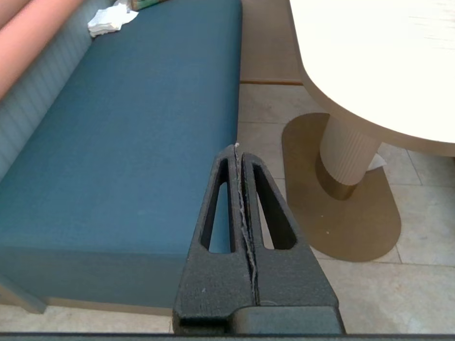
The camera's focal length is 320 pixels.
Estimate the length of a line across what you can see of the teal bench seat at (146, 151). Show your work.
True span ≈ 118.0 cm
Edges: (51, 296), (241, 9)
Apparent span = √((241 - 51)² + (296 - 9)²) = 344 px
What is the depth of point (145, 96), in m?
0.864
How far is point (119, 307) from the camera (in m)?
0.892
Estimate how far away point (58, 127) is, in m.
0.797
